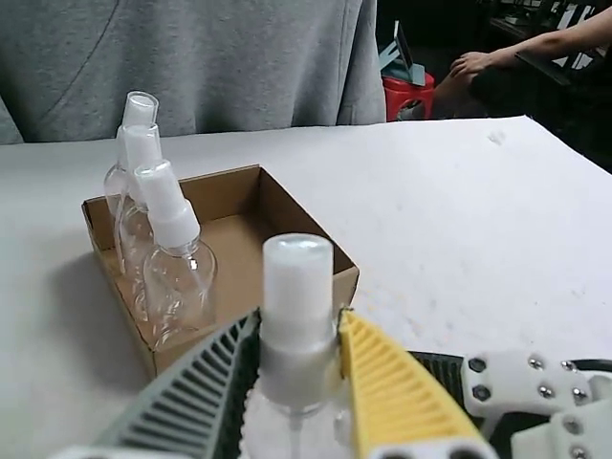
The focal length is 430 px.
larger camera distance the box floor seen at column 240, row 240 or point column 303, row 112: point column 303, row 112
far object point column 97, row 311 vs point column 213, row 155: point column 213, row 155
sensor-to-point column 180, row 430 distance: 3 in
point column 31, row 49 depth value: 18 in
point column 62, row 54 z distance from camera: 18 in
